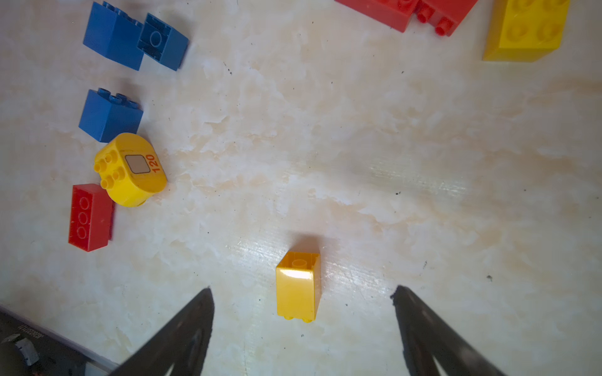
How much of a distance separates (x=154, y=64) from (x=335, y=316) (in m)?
0.30

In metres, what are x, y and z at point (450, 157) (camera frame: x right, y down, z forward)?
(0.117, -0.019, 0.165)

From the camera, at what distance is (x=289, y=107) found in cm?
19.3

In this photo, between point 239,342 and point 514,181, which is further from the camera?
point 239,342

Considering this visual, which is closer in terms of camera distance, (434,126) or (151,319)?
(434,126)

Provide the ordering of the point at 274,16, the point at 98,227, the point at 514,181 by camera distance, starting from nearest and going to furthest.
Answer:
the point at 514,181 → the point at 274,16 → the point at 98,227

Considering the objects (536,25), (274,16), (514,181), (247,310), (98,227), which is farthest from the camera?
(98,227)

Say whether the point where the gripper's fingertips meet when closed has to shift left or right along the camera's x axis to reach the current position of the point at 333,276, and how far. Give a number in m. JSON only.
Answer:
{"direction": "right", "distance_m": 0.028}

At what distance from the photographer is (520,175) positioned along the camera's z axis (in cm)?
15.5

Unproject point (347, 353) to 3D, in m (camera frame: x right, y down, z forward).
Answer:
(0.042, 0.147, 0.194)

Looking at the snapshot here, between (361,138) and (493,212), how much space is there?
0.11 m

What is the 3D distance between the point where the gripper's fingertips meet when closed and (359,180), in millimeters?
113

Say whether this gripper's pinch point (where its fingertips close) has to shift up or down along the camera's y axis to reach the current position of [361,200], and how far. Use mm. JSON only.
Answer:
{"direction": "up", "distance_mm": 37}

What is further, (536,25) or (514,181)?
(514,181)

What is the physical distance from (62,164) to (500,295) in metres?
0.48

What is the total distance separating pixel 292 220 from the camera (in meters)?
0.20

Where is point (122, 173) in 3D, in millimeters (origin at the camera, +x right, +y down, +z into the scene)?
(-164, -8, 192)

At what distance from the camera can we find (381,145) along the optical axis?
177mm

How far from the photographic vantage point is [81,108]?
25.2cm

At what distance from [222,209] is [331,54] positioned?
171 millimetres

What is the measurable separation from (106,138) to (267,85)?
0.17 meters

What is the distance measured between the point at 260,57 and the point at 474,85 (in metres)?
0.18

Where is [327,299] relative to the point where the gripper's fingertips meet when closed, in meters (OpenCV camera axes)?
(0.023, 0.050, 0.101)

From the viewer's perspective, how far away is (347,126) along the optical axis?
0.18 meters

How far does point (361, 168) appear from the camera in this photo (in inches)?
7.14

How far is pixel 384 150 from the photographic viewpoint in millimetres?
176

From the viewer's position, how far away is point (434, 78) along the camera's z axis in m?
0.17
